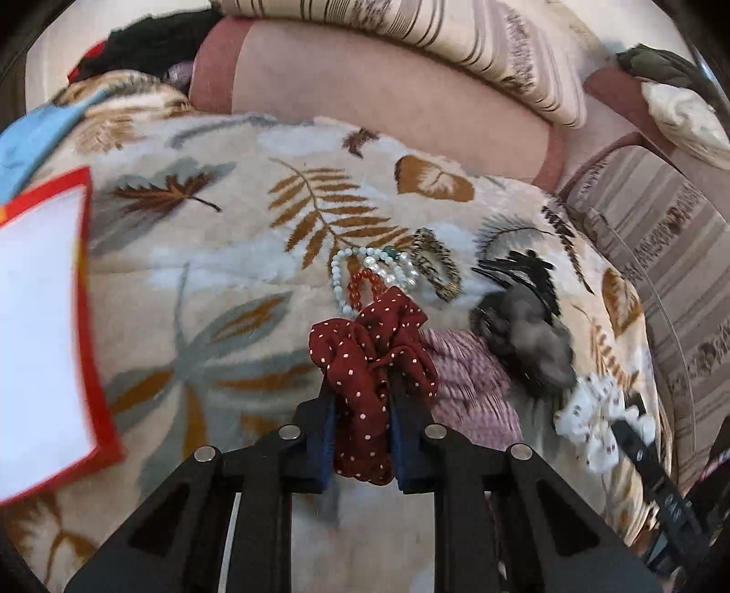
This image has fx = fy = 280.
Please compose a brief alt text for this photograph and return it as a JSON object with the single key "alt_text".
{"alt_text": "A black gripper at a dark red polka-dot scrunchie, with other hair accessories and beaded jewellery on a leaf-patterned fabric."}
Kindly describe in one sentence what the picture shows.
The picture shows a black two-fingered gripper at a scrunchie, above a leaf-patterned fabric on which several hair accessories and strings of beads are lying, with upholstered cushions behind.
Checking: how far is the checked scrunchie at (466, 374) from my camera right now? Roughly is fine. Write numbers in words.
fifteen centimetres
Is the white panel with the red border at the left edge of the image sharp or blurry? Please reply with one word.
Blurry
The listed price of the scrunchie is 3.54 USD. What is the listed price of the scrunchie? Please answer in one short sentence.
The listed price of the scrunchie is 3.54 USD.
